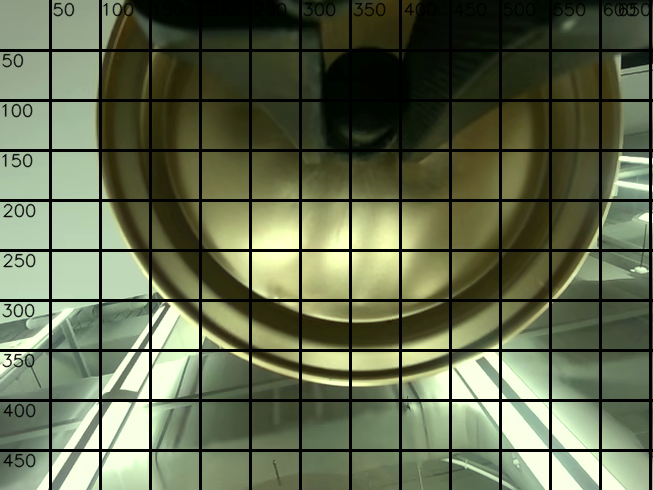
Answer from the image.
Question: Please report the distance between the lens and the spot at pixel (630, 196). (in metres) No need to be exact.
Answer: 4.0 m

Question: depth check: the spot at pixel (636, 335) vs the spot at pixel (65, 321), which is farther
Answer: the spot at pixel (65, 321)

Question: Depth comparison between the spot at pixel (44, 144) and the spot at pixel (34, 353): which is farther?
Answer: the spot at pixel (34, 353)

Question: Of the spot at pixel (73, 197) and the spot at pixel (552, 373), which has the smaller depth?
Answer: the spot at pixel (73, 197)

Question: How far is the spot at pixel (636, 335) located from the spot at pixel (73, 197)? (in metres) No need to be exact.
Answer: 3.1 m

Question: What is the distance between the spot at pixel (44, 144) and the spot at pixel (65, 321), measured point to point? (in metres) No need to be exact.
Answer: 3.5 m

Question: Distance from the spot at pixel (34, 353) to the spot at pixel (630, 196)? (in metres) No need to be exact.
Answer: 5.8 m

